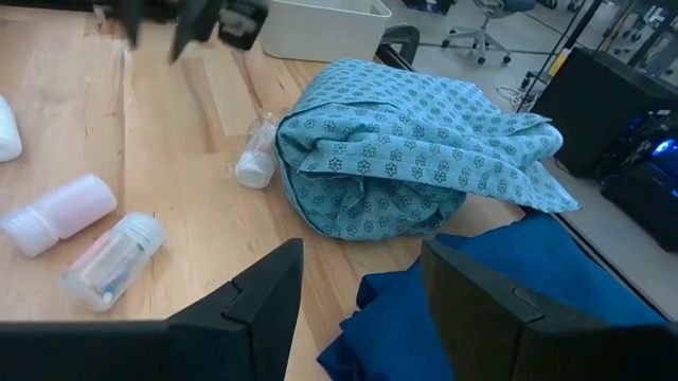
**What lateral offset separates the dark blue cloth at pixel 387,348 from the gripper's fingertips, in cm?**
right 1.8cm

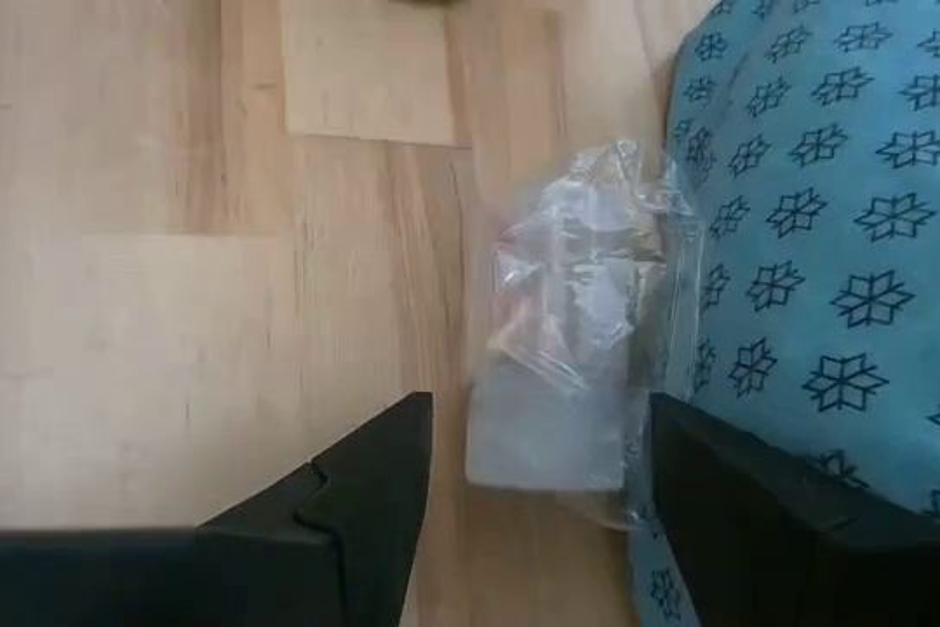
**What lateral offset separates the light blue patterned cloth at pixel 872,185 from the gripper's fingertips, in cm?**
right 5.1cm

